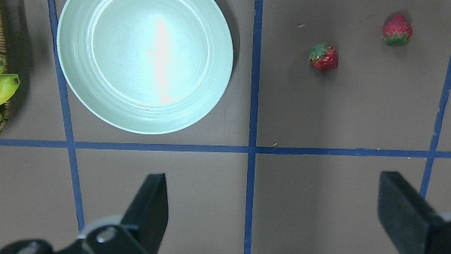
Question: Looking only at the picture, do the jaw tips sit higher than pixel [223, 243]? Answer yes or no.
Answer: Yes.

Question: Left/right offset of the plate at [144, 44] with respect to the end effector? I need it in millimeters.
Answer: Left by 138 millimeters.

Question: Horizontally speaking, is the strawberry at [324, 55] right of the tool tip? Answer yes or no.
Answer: Yes.

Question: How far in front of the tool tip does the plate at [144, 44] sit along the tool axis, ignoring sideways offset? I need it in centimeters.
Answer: 26.8 centimeters.

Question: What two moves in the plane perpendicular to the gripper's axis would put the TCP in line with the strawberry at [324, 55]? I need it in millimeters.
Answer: Right by 70 millimeters; up by 31 millimeters.

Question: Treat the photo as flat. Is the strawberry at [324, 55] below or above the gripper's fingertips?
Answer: Above.

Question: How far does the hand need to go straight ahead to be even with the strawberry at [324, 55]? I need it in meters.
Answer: 0.256 meters.

